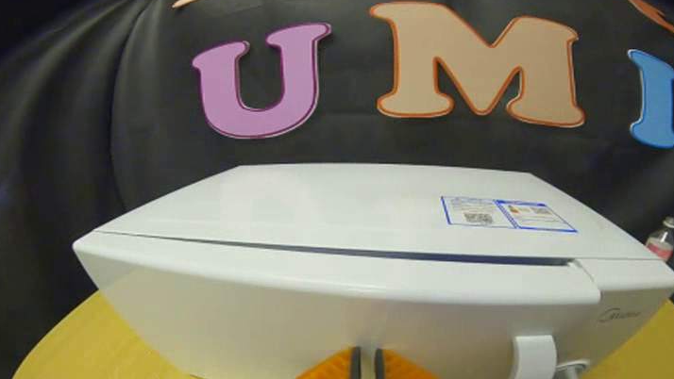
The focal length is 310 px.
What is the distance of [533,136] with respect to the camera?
424mm

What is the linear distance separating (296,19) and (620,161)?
664 millimetres

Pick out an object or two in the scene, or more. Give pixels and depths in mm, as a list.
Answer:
- boxy white microwave oven (371, 293): 110 mm

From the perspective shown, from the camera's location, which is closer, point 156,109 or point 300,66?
point 300,66

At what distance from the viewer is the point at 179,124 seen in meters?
0.617

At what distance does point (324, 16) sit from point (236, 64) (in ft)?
0.645

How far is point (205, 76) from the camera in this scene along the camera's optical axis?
558 millimetres

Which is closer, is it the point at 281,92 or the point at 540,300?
the point at 540,300

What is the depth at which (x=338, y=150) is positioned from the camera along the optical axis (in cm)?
51.2

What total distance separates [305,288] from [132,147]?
0.763 meters

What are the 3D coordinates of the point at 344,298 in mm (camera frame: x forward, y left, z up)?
(113, -2, -49)

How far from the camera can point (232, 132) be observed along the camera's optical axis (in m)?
0.578

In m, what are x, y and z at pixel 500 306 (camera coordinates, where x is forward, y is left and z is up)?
(0.098, -0.065, -0.051)

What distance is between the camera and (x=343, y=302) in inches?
4.50

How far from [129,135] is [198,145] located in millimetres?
237

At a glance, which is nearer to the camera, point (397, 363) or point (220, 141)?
point (397, 363)

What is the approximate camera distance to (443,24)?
1.330 ft

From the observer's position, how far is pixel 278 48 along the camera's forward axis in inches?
19.16
